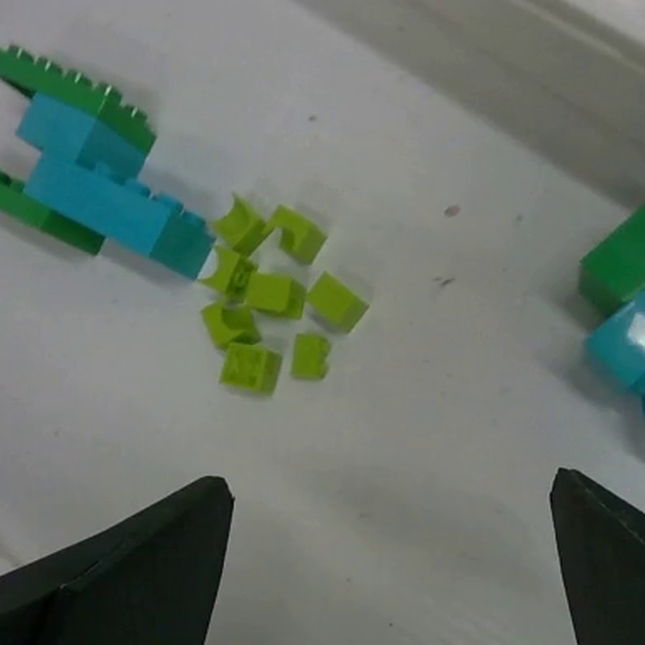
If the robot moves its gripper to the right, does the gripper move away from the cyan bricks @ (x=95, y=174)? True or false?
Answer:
True.
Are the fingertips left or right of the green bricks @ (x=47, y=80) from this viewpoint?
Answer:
Right.
